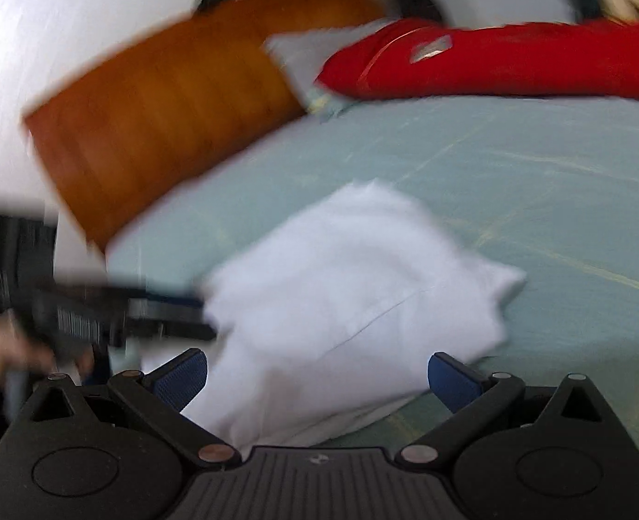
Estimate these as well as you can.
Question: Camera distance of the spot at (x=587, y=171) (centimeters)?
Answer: 23.7

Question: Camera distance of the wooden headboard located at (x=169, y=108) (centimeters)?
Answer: 93.7

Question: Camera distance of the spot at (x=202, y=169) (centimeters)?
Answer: 103.2

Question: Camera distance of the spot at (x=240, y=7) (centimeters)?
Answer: 96.7

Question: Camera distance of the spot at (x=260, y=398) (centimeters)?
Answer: 18.3

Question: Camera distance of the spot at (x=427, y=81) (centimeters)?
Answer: 63.4

